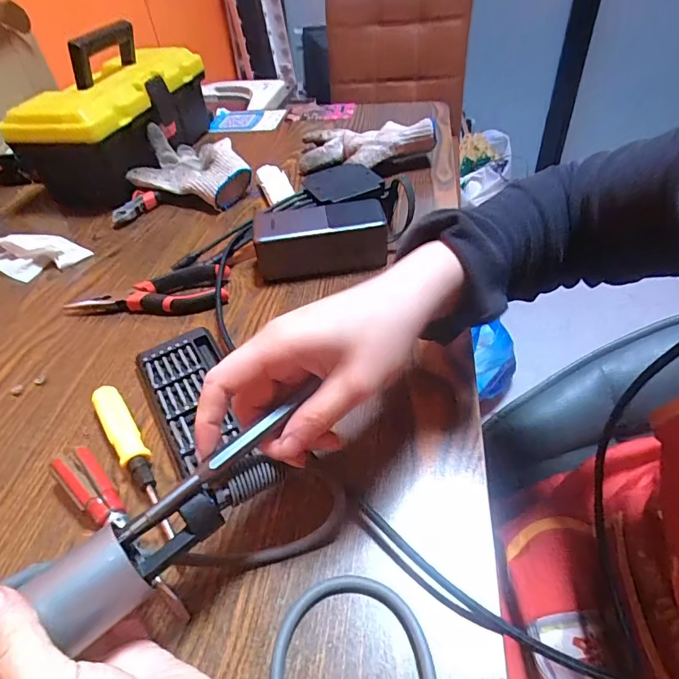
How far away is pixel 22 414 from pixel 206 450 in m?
0.239

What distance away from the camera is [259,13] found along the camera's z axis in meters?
1.762

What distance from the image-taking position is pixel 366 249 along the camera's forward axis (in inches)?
17.75

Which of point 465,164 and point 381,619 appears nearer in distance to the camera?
point 381,619

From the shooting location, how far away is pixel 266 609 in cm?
25.0

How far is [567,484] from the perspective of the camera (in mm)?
438

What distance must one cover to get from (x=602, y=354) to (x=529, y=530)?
0.239m

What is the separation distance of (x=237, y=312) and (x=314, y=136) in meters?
0.366

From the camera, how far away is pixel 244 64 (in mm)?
2085

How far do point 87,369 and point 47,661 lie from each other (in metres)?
0.274

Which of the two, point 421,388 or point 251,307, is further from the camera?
point 251,307

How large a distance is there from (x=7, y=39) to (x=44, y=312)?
578mm

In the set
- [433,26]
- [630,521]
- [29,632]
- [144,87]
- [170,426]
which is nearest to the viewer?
[29,632]

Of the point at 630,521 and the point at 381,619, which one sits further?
the point at 630,521

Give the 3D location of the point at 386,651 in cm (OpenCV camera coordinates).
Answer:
(2.4, 15.9, 23.1)

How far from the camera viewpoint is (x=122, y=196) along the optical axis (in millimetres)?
602

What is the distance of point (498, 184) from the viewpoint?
151.5cm

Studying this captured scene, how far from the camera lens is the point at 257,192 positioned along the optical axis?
23.62 inches

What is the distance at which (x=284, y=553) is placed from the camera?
26.6cm

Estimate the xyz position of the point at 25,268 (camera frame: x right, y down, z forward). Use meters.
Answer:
(-0.350, -0.079, 0.506)

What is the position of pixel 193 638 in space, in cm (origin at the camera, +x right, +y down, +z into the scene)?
(-7.8, 15.9, 24.1)

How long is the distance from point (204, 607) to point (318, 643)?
0.067 m

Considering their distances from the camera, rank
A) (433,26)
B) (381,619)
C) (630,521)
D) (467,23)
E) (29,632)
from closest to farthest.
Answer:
(29,632) < (381,619) < (630,521) < (433,26) < (467,23)
